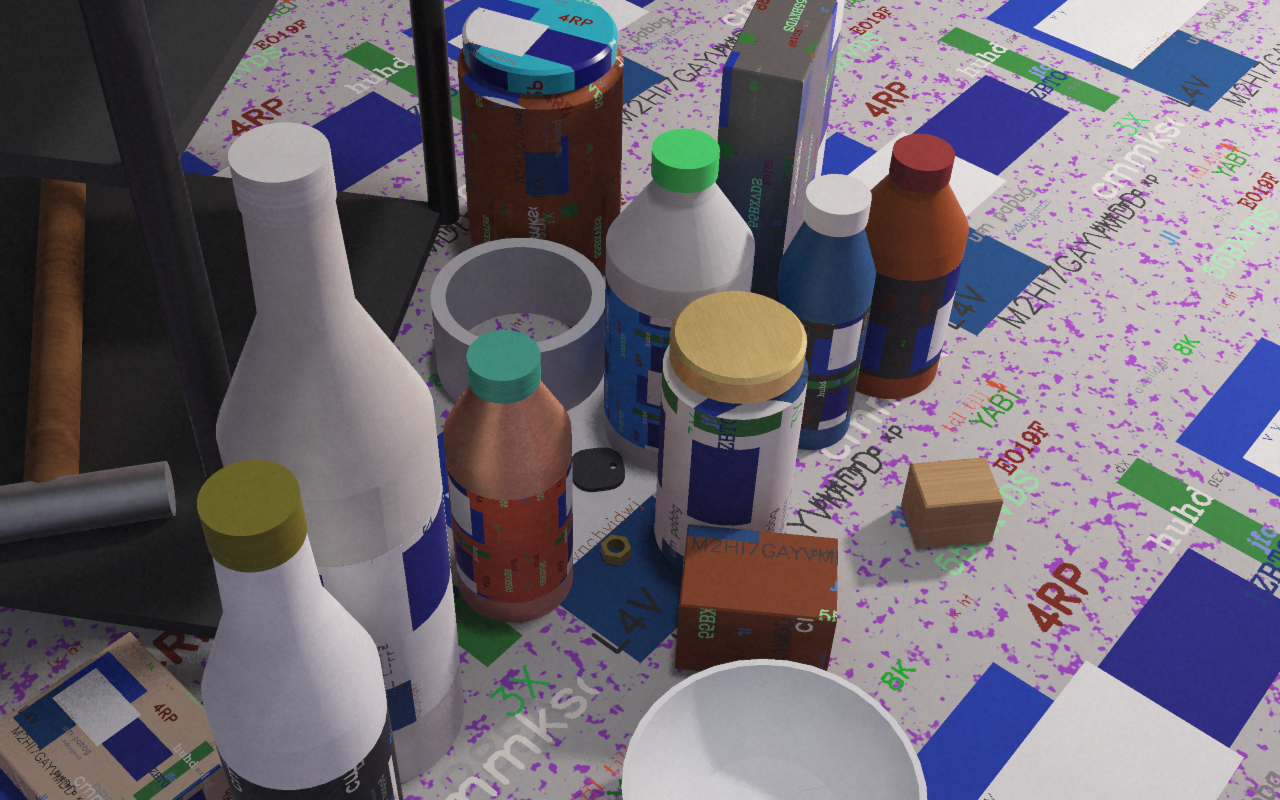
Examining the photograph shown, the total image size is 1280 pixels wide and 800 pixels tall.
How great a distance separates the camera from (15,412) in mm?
779

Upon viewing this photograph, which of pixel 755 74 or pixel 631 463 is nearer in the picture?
pixel 755 74

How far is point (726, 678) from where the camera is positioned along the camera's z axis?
65.0cm

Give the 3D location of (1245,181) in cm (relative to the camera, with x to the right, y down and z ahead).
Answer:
(38.0, -13.7, 95.7)

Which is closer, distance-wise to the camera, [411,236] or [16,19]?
[16,19]

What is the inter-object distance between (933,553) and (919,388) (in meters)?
0.110

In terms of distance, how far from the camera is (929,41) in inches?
41.79

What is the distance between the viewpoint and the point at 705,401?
2.106 ft

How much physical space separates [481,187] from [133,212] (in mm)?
221

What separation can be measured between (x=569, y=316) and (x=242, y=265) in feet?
0.621

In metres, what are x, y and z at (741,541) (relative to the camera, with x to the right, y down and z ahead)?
(0.045, 0.063, 0.681)

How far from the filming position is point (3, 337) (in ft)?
2.681

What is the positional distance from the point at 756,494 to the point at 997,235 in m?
0.320

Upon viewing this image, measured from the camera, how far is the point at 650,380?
72.9 centimetres

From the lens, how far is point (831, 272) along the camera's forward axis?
2.321 feet

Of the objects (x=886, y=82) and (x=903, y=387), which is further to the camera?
(x=886, y=82)

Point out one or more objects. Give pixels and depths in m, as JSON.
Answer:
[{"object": "bottle", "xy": [287, 654], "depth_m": 0.483}, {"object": "hammer", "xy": [58, 401], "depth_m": 0.751}]

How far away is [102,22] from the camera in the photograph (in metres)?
0.452
